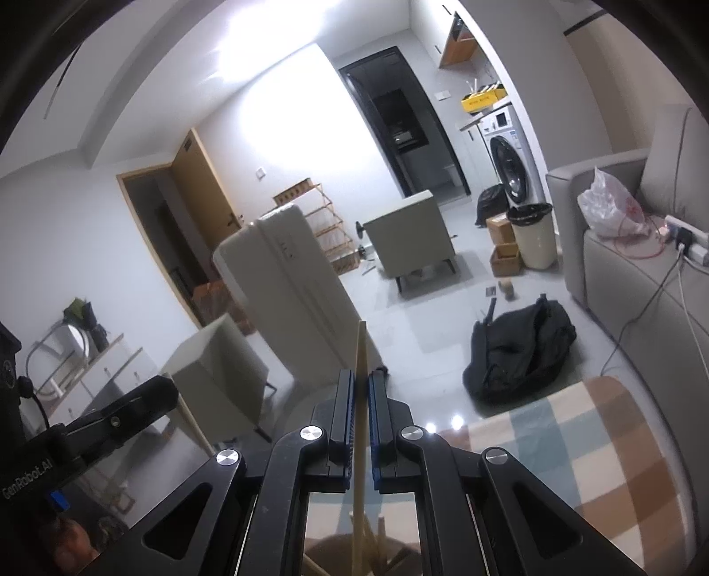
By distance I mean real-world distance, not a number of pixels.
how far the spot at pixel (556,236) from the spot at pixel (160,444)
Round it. approx. 2.7 meters
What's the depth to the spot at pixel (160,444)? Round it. approx. 1.3 meters
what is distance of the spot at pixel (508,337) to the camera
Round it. approx. 0.8 meters
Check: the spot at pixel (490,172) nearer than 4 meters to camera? yep
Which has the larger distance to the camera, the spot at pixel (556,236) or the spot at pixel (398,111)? the spot at pixel (398,111)
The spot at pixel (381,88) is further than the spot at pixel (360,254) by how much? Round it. approx. 0.4 meters
